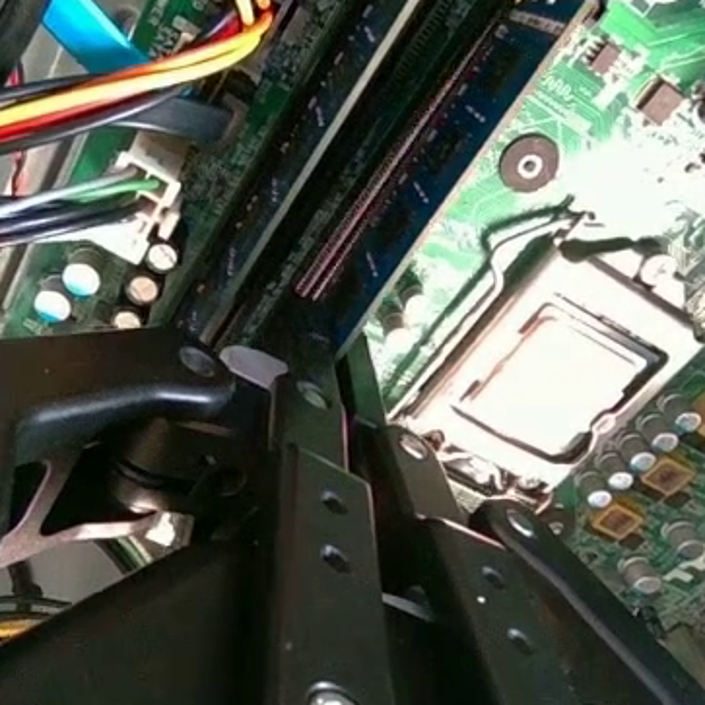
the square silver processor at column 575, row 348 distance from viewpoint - 174 mm
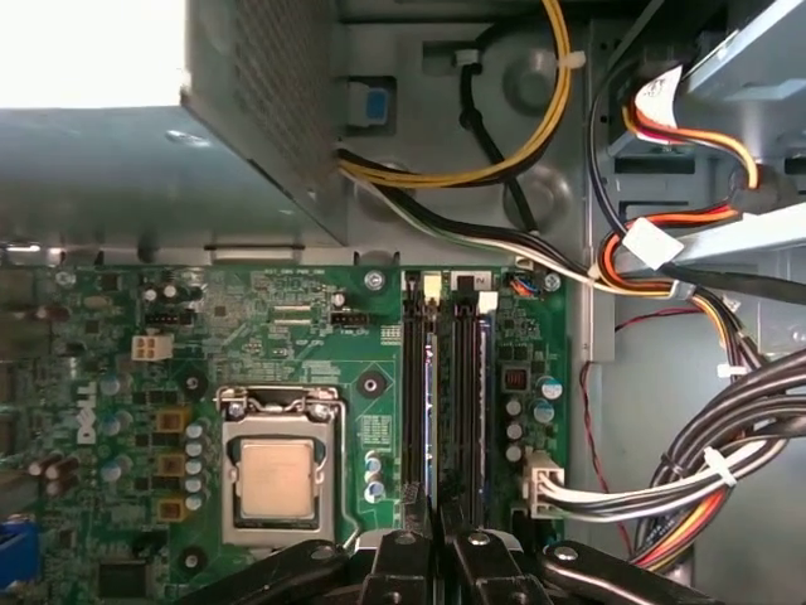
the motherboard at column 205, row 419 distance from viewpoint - 207 mm
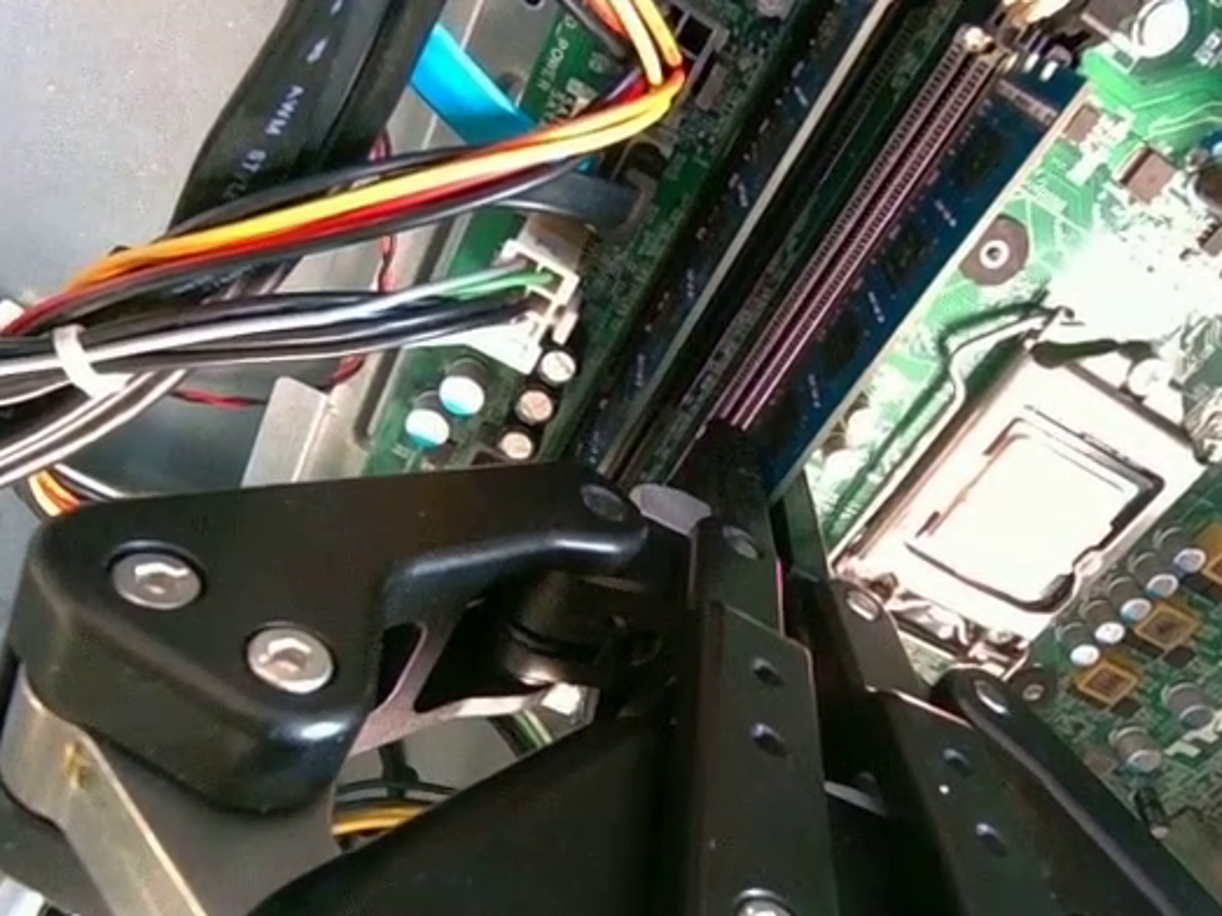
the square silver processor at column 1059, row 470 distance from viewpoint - 175 mm
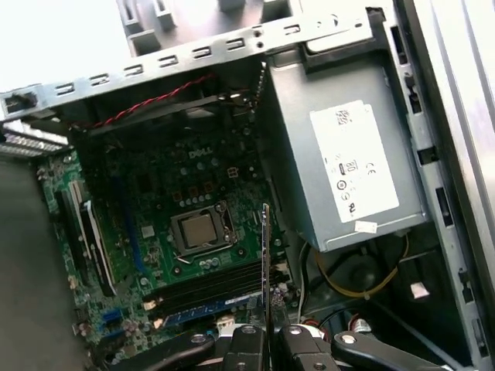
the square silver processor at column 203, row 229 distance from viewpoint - 342 mm
